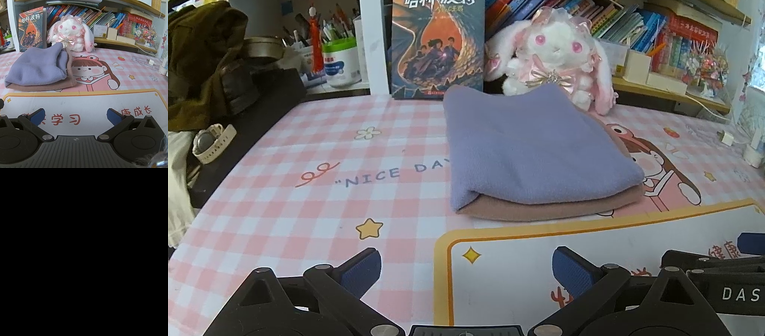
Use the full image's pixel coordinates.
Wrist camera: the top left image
<question>Compared with the white charger at pixel (151, 62), is the spot at pixel (106, 135) farther from the camera? Return JSON.</question>
<answer>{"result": false}</answer>
<question>How far away does the spot at pixel (12, 145) sit from the point where this was shot (cm)? Return JSON.</question>
<answer>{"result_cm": 3.4}</answer>
<question>How far do you reckon the white charger at pixel (151, 62) is from the spot at pixel (106, 135) (cm)? Return JSON.</question>
<answer>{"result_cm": 51.9}</answer>
